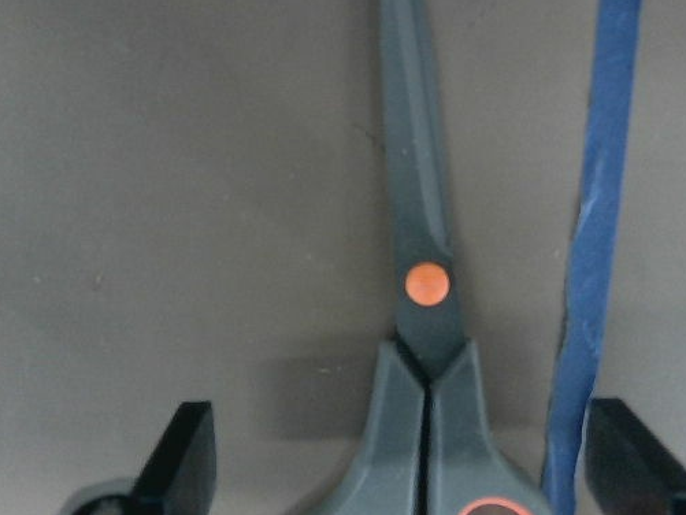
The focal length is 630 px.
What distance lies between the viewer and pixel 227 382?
0.509 ft

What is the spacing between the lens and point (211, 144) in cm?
14.4

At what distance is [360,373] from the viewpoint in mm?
156

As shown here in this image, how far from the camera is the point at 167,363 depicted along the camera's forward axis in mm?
154

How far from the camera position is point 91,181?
145 mm

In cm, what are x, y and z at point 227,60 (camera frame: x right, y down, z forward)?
(-2.6, -4.4, 14.0)

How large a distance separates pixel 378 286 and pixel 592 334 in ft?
0.177

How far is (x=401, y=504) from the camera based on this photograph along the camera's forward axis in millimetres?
151

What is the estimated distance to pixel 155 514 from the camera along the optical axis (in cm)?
11.3

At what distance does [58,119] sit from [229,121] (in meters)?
0.038

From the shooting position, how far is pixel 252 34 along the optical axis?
0.139m

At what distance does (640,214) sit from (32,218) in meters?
0.142

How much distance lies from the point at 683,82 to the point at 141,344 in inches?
5.54

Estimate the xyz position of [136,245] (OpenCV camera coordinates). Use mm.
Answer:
(-48, -3, 148)

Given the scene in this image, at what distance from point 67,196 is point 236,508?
0.285 feet

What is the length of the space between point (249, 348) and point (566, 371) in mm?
78

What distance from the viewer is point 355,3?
13.8cm

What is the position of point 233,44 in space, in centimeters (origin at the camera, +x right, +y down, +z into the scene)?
(-2.4, -4.7, 13.9)

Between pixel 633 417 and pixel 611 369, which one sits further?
pixel 611 369
